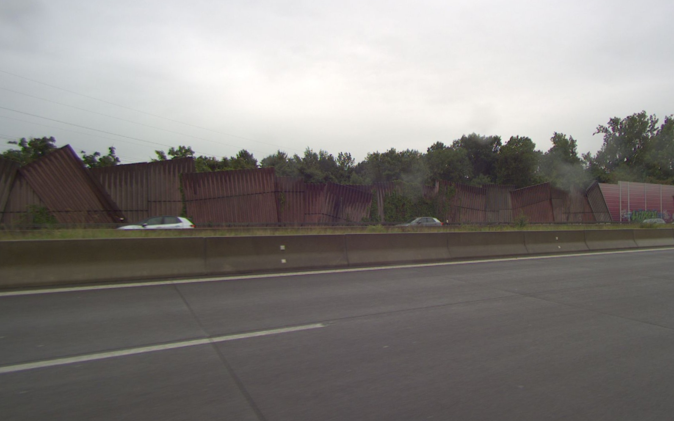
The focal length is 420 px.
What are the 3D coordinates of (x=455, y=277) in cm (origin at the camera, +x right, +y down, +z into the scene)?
(249, 136, 861)

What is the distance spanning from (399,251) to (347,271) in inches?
110

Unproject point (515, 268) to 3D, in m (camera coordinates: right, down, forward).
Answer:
(4.43, 1.38, 10.04)

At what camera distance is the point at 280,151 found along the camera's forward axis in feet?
195

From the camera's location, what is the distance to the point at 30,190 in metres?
25.8

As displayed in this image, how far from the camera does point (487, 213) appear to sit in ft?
140

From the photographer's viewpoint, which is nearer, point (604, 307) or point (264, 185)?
point (604, 307)

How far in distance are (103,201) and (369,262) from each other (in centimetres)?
2245

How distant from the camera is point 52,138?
3118cm

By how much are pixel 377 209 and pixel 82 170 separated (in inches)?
846

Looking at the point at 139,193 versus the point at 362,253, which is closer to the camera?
the point at 362,253

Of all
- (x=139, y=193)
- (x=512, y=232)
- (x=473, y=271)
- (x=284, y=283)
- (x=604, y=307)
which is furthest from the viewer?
(x=139, y=193)

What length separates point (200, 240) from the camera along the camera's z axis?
9.49 m

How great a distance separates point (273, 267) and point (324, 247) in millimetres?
1463

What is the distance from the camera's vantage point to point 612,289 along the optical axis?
7470 millimetres

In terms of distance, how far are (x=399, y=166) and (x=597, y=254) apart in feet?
110

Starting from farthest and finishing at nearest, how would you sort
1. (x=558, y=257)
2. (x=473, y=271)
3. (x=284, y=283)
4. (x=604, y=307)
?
(x=558, y=257), (x=473, y=271), (x=284, y=283), (x=604, y=307)

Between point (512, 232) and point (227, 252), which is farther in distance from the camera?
point (512, 232)

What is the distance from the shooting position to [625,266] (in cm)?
1052

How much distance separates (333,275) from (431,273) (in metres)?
2.22

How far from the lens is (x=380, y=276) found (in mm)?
8978

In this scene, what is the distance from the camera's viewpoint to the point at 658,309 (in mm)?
6055

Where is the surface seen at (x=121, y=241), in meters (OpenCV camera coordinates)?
(-4.38, 0.60, 8.84)
